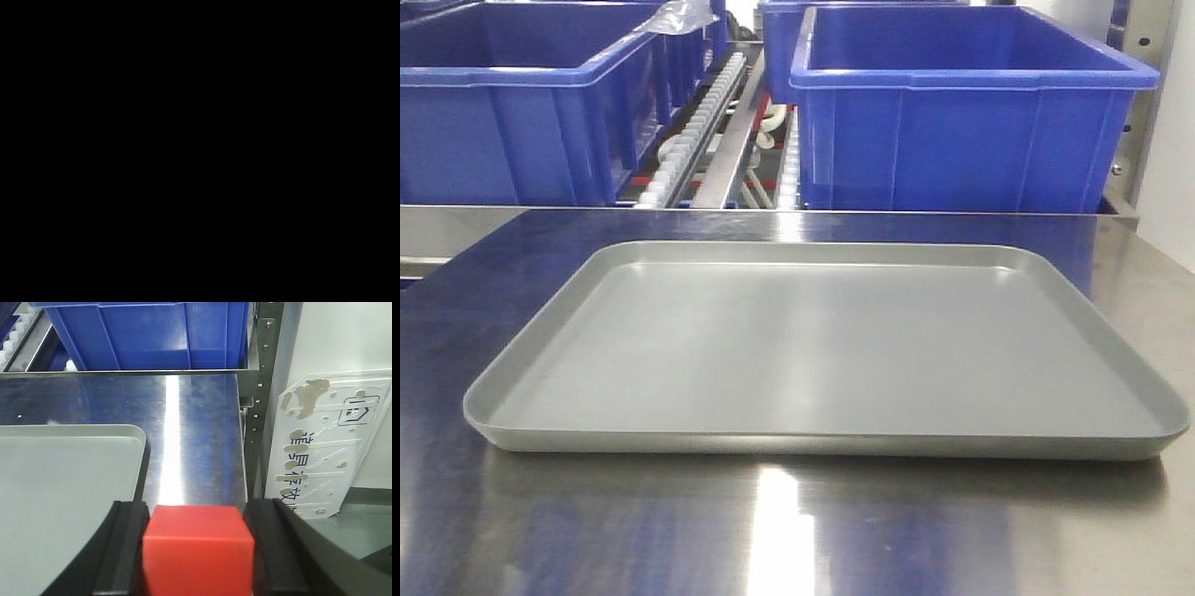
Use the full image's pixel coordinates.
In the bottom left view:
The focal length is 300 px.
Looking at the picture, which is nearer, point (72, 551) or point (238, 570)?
point (238, 570)

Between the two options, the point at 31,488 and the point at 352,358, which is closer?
the point at 31,488

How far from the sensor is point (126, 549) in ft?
0.284

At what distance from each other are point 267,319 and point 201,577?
0.623m

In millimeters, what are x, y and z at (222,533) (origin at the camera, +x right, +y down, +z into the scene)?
(8, 29, 92)

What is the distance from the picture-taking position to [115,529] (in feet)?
0.309

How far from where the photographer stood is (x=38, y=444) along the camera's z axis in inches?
16.25

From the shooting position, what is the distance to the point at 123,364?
551mm

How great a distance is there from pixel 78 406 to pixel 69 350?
4.37 inches

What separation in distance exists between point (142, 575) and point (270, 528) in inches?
1.61

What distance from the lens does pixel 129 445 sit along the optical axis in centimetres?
39.9

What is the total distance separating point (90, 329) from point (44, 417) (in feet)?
0.517

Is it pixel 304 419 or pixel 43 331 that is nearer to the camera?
pixel 43 331

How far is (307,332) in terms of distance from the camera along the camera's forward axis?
701mm

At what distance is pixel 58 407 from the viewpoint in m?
0.487

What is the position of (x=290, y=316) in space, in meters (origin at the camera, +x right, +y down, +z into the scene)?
(0.214, -0.278, 0.703)

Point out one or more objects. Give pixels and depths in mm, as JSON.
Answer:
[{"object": "white placard", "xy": [331, 443], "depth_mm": 934}]

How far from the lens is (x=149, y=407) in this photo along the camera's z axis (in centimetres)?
46.4
